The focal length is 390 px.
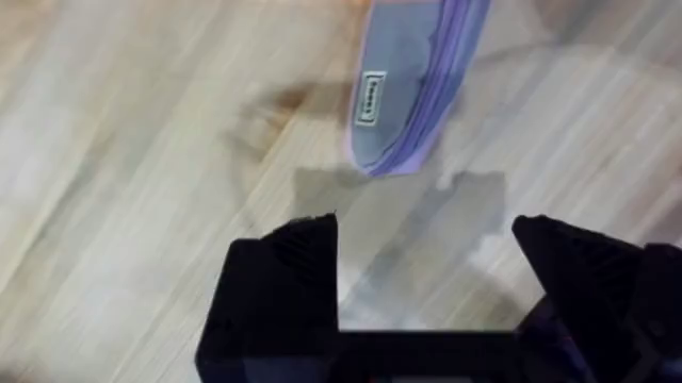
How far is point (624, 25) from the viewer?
32.4 cm

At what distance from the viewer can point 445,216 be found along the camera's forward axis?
0.357 metres

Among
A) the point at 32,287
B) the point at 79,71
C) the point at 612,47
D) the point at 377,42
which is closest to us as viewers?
the point at 377,42

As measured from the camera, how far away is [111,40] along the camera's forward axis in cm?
34.4

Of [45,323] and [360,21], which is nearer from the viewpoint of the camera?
[360,21]

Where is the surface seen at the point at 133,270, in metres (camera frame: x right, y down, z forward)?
(-0.198, 0.073, 0.375)

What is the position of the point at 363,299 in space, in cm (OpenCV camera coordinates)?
(2.5, 10.0, 37.3)

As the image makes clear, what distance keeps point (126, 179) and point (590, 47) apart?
42.8 centimetres

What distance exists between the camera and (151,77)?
34.7 cm

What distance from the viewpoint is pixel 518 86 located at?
33.6cm

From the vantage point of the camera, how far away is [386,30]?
281mm

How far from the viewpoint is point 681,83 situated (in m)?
0.330

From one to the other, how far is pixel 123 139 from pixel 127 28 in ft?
0.323

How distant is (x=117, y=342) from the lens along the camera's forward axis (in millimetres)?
387

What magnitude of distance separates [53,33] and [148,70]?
9.0 cm

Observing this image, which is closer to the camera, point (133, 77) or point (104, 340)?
point (133, 77)

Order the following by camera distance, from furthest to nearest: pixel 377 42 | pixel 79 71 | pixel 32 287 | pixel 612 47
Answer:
1. pixel 32 287
2. pixel 79 71
3. pixel 612 47
4. pixel 377 42

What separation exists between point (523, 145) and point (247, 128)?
0.247 meters

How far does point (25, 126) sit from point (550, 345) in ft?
1.722

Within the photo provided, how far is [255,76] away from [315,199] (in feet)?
0.402

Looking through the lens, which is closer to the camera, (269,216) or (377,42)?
(377,42)

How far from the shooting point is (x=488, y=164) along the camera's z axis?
34.8 centimetres

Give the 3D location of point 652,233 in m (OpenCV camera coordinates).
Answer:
(0.286, 0.035, 0.353)
